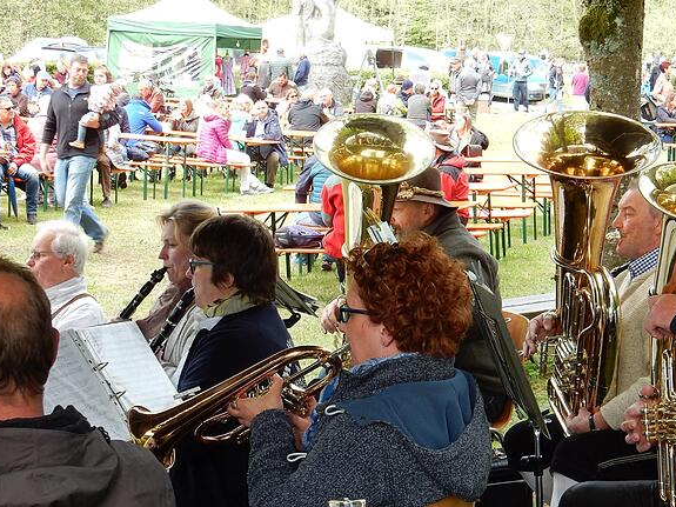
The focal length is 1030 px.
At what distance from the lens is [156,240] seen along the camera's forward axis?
10661 mm

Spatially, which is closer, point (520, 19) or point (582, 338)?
point (582, 338)

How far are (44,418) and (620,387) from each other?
2.10 metres

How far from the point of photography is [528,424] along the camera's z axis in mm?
3650

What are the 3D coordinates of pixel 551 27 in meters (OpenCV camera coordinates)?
(7.33, -7.73, 35.17)

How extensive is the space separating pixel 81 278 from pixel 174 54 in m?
20.3

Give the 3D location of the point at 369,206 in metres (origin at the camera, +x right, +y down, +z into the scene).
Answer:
(0.10, -0.15, 3.39)

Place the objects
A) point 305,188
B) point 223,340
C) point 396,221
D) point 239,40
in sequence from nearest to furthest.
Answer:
point 223,340, point 396,221, point 305,188, point 239,40

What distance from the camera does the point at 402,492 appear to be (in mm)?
2289

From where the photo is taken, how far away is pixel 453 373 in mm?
2479

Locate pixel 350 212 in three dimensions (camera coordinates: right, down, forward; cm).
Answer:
(4, -14, 343)

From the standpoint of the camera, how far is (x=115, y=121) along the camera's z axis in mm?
10678

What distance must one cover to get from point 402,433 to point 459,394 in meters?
0.23

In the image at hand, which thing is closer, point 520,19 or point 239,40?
point 239,40

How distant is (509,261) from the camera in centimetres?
998

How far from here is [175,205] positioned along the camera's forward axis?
4.21m

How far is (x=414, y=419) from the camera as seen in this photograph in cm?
232

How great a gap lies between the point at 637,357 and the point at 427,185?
1.07 metres

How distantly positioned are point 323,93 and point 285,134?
6.24 ft

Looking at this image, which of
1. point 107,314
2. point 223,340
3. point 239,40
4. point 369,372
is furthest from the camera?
point 239,40

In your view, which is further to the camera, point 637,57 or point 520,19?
point 520,19

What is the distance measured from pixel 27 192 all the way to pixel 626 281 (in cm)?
875

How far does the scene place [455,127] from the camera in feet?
40.7
